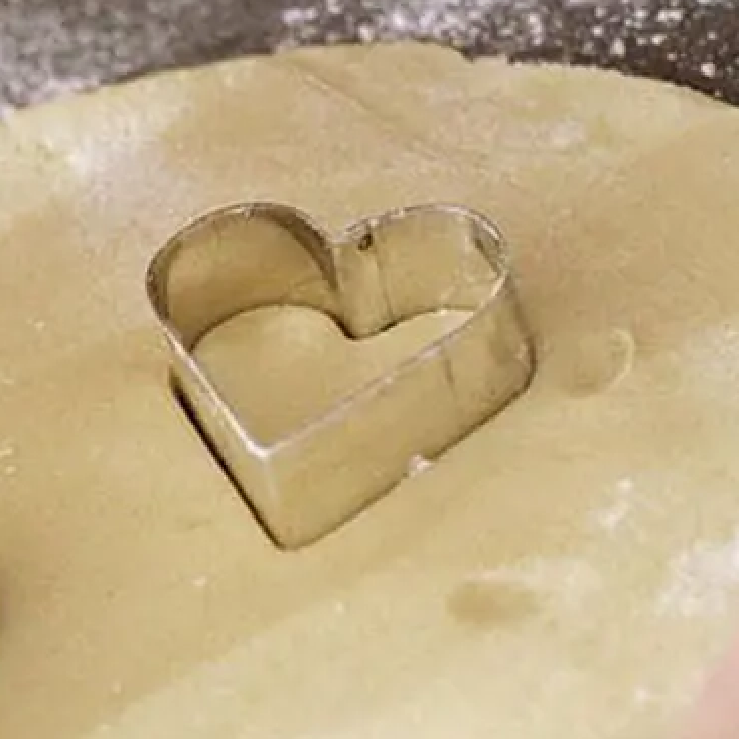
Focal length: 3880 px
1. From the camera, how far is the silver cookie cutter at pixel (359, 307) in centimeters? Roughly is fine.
57
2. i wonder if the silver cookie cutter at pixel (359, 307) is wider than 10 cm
no
